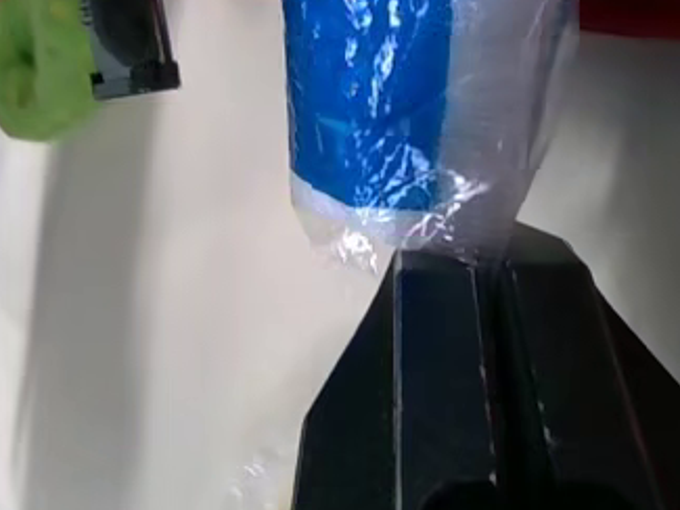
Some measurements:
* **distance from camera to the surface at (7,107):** 10.7in.
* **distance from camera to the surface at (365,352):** 2.7in.
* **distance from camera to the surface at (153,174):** 9.1in.
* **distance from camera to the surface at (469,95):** 3.0in.
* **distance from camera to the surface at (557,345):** 2.6in.
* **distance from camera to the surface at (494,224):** 3.2in.
